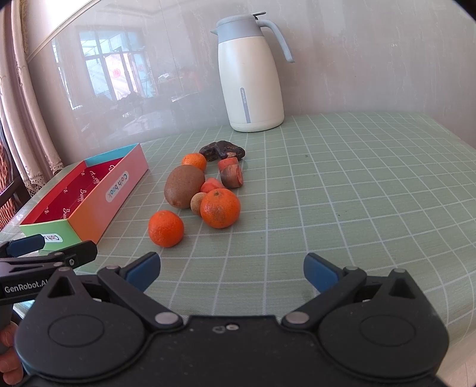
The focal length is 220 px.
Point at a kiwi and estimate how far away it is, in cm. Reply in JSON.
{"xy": [186, 180], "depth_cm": 26.0}
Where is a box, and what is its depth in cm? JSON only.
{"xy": [80, 207], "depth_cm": 23.1}
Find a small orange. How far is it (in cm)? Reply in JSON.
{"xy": [166, 226], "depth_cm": 21.1}
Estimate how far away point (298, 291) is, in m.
0.152
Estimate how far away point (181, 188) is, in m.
0.256
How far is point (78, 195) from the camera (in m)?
0.392
